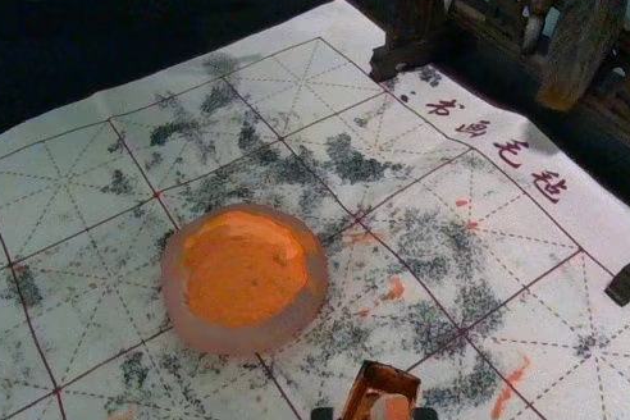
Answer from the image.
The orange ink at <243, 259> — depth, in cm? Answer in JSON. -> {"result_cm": 29.4}
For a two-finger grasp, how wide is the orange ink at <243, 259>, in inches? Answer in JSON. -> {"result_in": 2.7}
